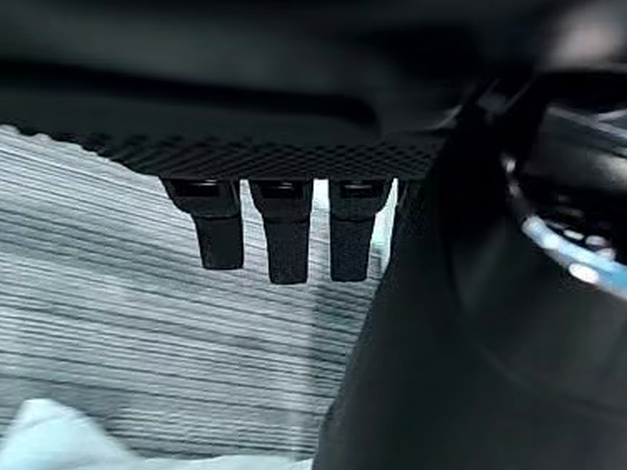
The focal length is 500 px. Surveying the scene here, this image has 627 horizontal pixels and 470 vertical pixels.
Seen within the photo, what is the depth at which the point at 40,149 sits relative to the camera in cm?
50.3

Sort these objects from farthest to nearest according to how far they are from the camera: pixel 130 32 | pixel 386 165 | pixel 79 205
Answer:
pixel 79 205 > pixel 386 165 > pixel 130 32

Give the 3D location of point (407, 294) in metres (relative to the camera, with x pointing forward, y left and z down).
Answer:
(0.074, -0.014, 0.009)

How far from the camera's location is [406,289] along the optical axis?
74mm

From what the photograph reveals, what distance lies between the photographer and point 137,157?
7.8 cm

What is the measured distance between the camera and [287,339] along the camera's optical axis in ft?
1.858

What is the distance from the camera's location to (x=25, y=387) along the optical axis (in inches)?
17.72

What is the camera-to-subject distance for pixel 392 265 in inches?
3.17

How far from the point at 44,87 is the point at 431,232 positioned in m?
0.052

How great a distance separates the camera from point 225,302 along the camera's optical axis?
1.787 feet

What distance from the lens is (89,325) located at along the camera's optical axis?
19.10 inches

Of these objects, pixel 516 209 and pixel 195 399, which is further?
pixel 195 399

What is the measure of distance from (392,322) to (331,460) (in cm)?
3.6

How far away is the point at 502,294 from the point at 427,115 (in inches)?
0.95

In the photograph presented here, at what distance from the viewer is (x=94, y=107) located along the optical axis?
0.064 meters

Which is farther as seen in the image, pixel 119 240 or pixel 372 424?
pixel 119 240

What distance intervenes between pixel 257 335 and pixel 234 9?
52.1cm

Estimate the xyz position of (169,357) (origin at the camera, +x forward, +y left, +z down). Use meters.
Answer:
(0.510, 0.142, 0.121)

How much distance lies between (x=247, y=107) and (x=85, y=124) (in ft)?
0.071

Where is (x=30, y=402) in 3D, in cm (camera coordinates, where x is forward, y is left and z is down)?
(44.3, 23.8, 14.1)

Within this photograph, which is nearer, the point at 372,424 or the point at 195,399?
the point at 372,424

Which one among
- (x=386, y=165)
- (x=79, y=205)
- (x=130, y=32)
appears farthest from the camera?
(x=79, y=205)
